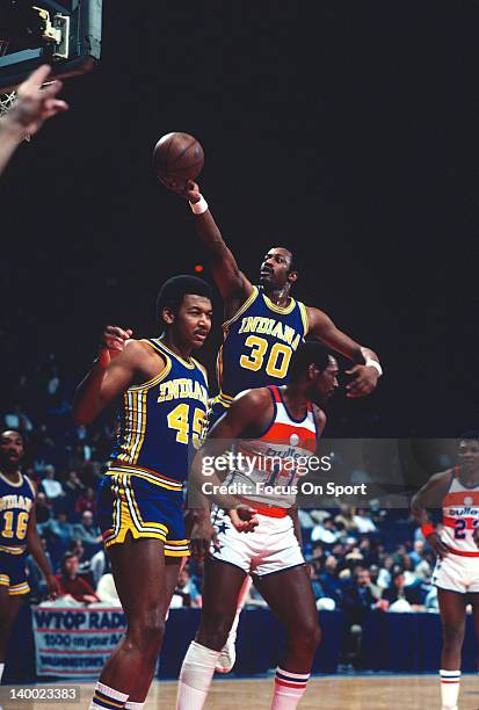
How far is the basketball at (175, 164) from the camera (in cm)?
570.3
